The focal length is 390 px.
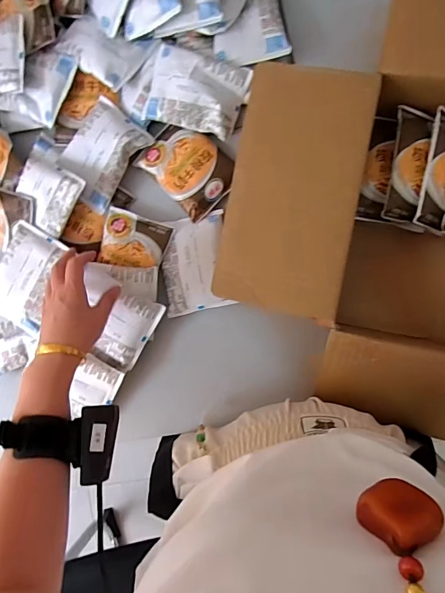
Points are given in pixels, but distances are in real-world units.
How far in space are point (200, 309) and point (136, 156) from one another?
8.97 inches

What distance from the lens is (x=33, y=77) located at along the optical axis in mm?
524

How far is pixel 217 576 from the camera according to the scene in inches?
7.13

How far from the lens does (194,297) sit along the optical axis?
0.520 m

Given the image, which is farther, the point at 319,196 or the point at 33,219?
the point at 33,219

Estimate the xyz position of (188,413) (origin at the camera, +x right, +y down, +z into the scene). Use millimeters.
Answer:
(-47, 163, 541)

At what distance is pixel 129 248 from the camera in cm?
52.1

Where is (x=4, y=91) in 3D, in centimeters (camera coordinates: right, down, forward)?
(-28.8, -27.0, 51.6)

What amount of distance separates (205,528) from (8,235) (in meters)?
0.483

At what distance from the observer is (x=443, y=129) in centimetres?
43.6

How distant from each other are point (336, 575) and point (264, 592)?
0.116 feet

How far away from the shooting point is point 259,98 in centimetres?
41.4

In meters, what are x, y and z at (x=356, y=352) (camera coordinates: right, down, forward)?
(0.141, 0.058, 0.409)

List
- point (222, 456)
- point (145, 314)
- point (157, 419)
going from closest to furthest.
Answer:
point (222, 456), point (145, 314), point (157, 419)

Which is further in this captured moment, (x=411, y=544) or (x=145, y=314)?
(x=145, y=314)

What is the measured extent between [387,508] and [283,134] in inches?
13.75

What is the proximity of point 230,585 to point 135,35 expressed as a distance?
0.598 metres

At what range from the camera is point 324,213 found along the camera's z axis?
399 mm

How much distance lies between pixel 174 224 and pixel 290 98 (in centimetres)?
21.3

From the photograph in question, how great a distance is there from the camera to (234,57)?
505mm

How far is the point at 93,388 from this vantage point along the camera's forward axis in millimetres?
523

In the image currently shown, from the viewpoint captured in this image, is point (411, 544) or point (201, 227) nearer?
point (411, 544)

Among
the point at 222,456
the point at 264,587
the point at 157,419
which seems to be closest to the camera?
the point at 264,587
